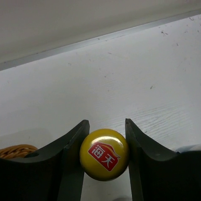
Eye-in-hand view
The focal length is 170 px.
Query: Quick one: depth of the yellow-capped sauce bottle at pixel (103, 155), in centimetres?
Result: The camera is 10.3 centimetres from the yellow-capped sauce bottle at pixel (103, 155).
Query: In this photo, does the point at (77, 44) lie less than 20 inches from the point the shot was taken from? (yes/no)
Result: Yes.
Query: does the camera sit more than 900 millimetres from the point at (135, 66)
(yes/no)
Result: No.
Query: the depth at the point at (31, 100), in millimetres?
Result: Around 342 millimetres.
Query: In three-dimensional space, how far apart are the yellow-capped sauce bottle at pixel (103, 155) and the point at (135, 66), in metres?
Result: roughly 0.274 metres
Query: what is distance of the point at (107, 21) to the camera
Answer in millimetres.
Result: It's roughly 356 millimetres from the lens.
